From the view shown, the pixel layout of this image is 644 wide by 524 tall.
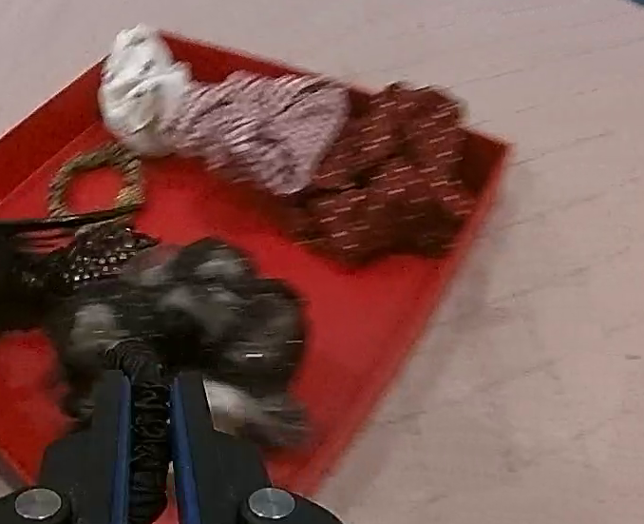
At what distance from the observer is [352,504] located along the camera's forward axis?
197 mm

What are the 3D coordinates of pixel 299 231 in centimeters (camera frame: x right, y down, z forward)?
(-1.0, -1.3, 26.1)

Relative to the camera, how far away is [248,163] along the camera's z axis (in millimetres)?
245

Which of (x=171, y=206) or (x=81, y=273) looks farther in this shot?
(x=171, y=206)

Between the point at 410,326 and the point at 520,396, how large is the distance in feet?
0.204

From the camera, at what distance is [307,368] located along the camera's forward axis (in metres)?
0.231

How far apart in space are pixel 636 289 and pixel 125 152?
0.271 metres

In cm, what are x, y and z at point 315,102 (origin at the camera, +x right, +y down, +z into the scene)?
(-0.1, -7.2, 26.3)

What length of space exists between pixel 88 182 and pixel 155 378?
20.3 cm

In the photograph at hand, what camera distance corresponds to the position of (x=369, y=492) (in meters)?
0.200

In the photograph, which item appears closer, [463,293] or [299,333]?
[299,333]

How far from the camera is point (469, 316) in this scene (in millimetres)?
246

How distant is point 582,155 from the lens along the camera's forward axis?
29.9cm

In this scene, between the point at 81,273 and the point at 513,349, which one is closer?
the point at 81,273

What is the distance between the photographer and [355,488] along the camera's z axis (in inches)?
7.90

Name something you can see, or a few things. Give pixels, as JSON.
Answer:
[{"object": "black beaded bracelet", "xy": [144, 417]}]

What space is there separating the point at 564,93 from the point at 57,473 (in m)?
0.343

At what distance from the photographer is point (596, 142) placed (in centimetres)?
30.5
